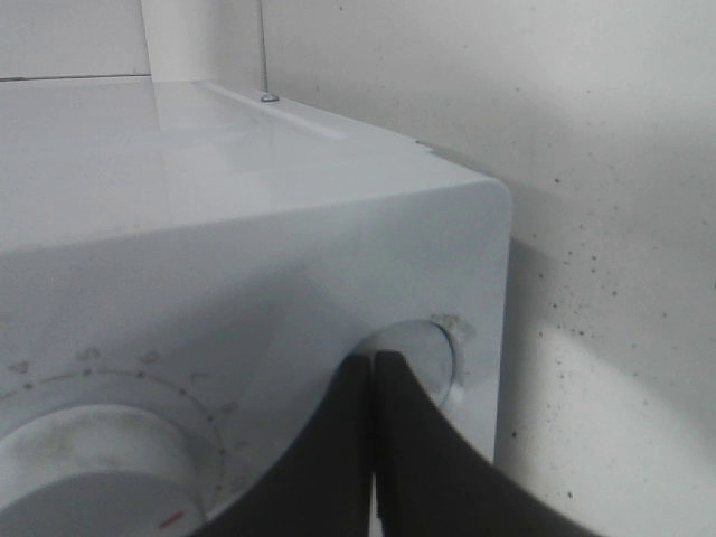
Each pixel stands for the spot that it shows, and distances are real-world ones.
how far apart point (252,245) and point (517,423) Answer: The segment joining point (252,245) and point (517,423) has a length of 9.3 centimeters.
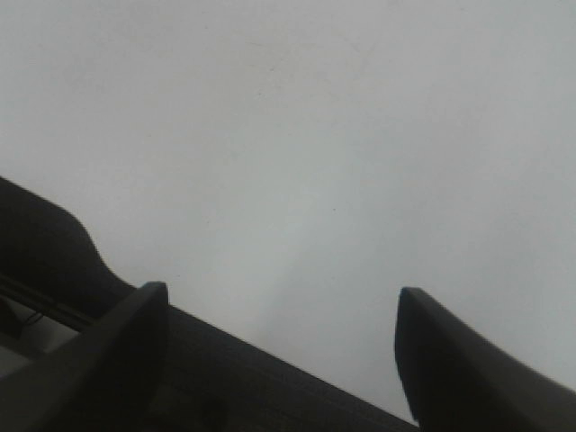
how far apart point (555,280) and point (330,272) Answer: The segment joining point (555,280) and point (330,272) has a length of 18.5 centimeters.
